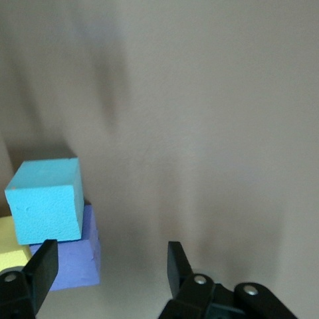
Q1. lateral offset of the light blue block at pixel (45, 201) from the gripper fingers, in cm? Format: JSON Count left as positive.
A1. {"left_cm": 5.9}

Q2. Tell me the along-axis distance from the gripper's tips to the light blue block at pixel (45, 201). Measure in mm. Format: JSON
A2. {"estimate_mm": 50}

